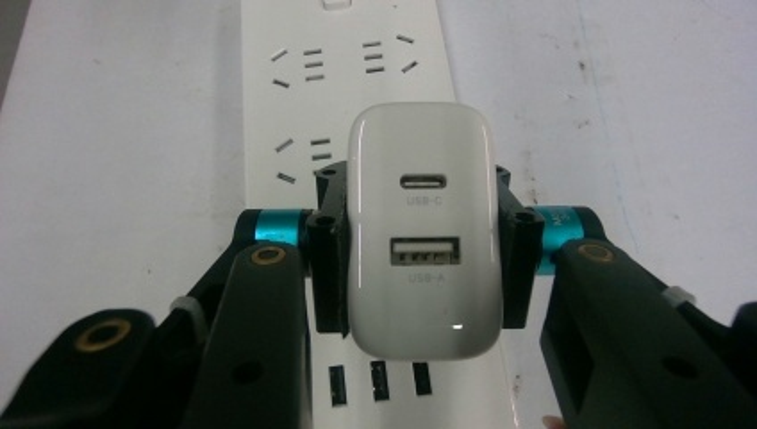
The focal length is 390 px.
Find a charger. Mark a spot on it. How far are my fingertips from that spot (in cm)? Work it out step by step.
Where the fingertips would meet: at (408, 243), depth: about 11.2 cm
Charger: at (424, 283), depth: about 8.9 cm
Forward = object depth - fingertip depth = 8.9 - 11.2 = -2.3 cm
Right of the fingertips: about 0.2 cm
Down from the fingertips: about 0.7 cm
Total distance = sqrt(forward^2 + right^2 + down^2) = sqrt((-2.3)^2 + 0.2^2 + 0.7^2) = 2.4 cm
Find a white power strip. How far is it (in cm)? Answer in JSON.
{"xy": [343, 56], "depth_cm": 16.2}
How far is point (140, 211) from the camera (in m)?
0.178
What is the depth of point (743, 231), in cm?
16.4
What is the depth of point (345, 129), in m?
0.152
